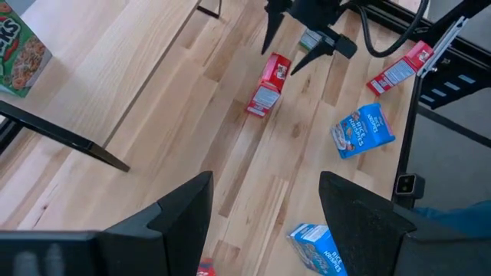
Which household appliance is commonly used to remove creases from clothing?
An iron
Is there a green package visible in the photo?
Yes, there is.
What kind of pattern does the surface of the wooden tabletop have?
Wood grain in staggered strips
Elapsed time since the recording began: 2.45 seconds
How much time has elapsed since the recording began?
2.45 seconds
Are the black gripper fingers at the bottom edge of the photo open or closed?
Open
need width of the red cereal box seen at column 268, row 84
Around 1.5 inches across.
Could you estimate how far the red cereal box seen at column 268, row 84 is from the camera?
16.5 inches, roughly.
